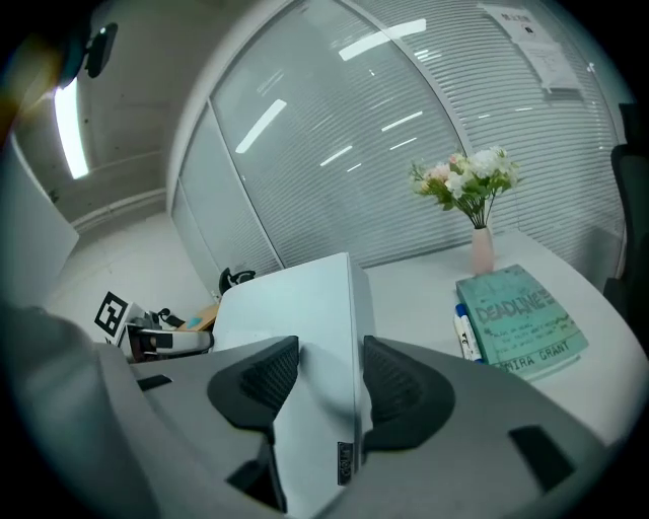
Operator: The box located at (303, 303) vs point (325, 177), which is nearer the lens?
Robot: The box located at (303, 303)
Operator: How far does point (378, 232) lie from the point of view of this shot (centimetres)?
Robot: 68.3 cm
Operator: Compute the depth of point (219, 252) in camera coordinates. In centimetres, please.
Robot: 148.0 cm
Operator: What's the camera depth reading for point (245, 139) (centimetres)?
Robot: 76.9 cm
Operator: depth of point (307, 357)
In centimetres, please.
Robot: 10.7 cm
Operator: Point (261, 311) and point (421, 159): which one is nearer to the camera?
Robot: Point (261, 311)
